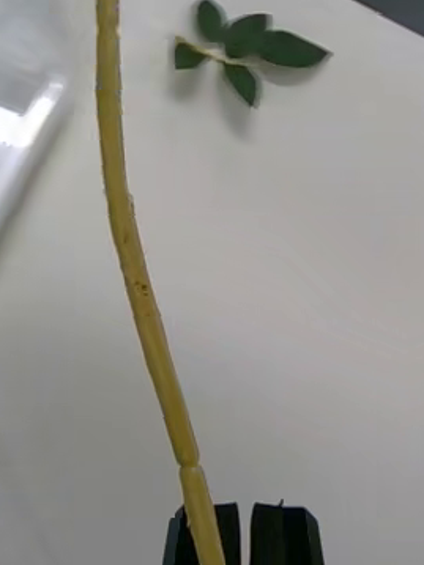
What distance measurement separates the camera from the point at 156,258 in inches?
18.36

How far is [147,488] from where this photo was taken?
0.443 m

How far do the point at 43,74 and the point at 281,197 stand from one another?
0.673 ft

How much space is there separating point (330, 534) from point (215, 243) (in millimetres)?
233

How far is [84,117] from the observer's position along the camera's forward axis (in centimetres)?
46.6

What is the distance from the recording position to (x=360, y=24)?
0.549 m

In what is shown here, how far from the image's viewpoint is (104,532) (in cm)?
43.2

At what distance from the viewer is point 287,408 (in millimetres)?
478

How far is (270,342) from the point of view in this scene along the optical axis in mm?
481

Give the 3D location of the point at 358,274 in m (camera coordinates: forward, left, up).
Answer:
(0.510, -0.122, 0.007)

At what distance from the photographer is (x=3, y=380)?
0.427 m

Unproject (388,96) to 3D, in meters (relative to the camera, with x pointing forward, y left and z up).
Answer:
(0.546, -0.162, 0.171)

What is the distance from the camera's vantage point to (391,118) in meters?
0.543

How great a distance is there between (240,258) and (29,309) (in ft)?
0.523

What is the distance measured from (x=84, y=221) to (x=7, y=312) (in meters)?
0.083

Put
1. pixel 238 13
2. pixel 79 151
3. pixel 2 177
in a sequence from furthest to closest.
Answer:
pixel 238 13 → pixel 79 151 → pixel 2 177

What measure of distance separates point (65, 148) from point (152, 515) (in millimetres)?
268

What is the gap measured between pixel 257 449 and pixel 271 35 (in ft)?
1.107

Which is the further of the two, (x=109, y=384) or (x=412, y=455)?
(x=412, y=455)

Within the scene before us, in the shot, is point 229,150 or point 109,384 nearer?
point 109,384

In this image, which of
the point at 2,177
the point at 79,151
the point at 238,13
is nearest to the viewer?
the point at 2,177

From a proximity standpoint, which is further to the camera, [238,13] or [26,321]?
[238,13]

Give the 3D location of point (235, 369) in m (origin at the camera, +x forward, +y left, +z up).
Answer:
(0.471, -0.018, -0.063)
